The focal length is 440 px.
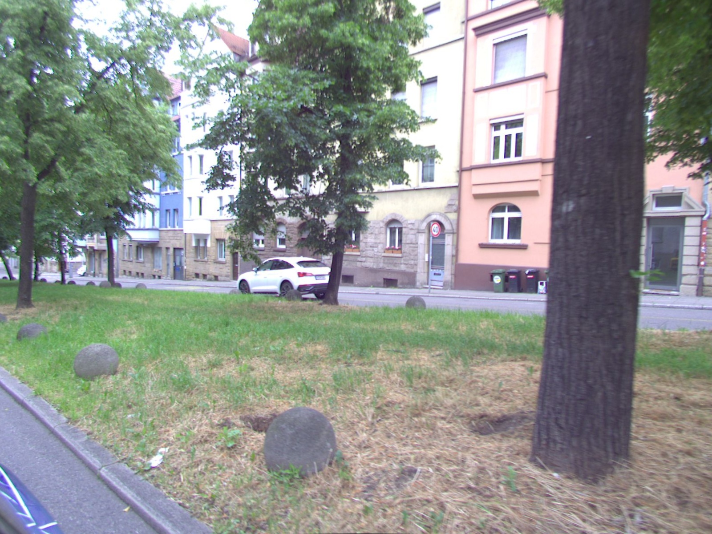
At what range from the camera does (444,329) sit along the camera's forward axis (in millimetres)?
6600

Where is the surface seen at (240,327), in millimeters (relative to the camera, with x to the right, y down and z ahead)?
(-1864, 950, 7192)

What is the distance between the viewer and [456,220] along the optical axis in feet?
65.3

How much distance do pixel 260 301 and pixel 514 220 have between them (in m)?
11.7

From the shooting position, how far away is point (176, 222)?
1533 inches

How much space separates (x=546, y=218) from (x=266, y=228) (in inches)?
441

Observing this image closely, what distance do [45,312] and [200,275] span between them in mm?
25374

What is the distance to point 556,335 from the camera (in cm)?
598

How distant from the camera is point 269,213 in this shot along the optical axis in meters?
10.3

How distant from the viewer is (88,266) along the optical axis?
56238 mm

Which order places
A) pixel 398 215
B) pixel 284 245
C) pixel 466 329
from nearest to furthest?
pixel 466 329 → pixel 398 215 → pixel 284 245

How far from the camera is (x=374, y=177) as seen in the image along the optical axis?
9.31 meters

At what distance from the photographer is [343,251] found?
381 inches

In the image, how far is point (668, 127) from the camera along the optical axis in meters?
5.03

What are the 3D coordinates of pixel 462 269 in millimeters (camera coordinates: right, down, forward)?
(4724, 121, 19608)

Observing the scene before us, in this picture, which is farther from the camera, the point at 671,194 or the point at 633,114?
the point at 671,194

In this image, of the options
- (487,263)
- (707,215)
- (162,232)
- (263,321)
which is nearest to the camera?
(263,321)

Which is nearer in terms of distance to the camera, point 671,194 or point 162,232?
point 671,194

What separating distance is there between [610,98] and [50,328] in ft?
31.2

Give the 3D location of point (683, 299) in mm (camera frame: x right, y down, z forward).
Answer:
(9759, 940, 13051)

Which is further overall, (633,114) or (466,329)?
(466,329)

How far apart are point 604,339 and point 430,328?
229cm

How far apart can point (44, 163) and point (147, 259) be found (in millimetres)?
32805
